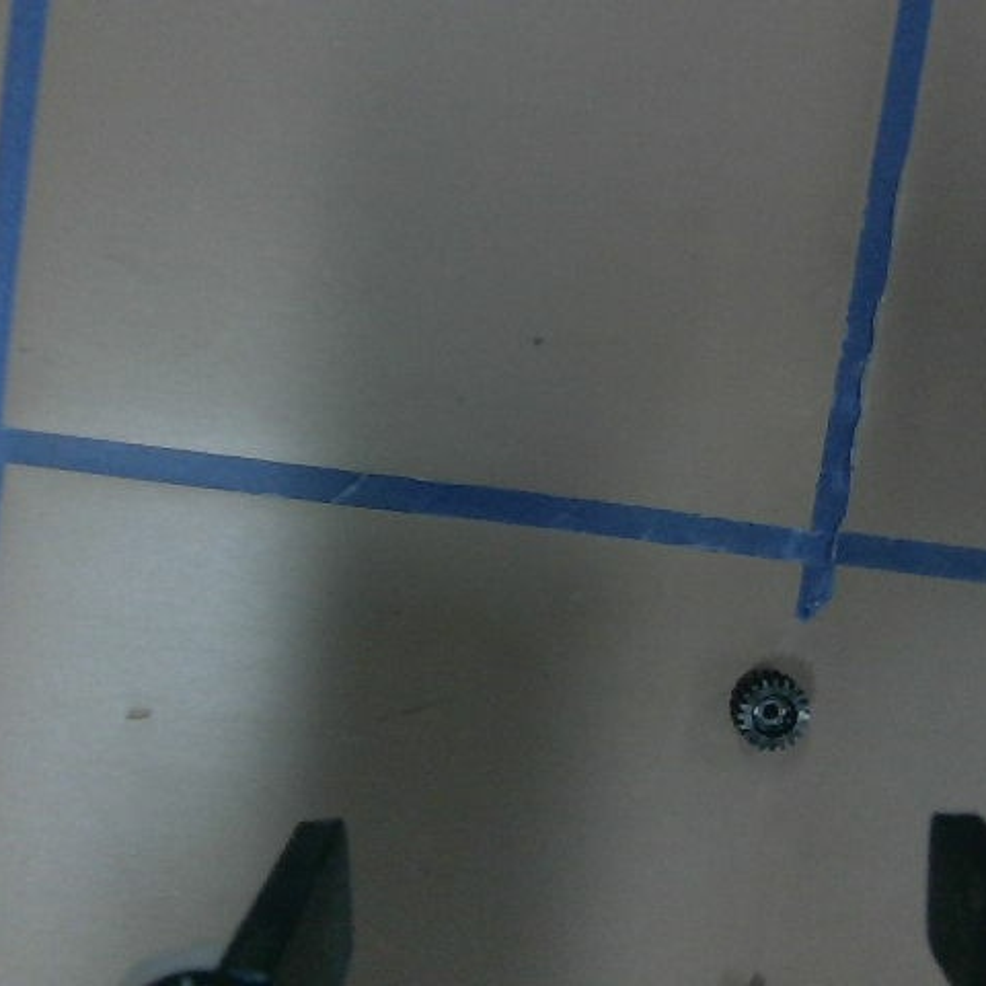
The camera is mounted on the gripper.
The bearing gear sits 28 cm from the camera.
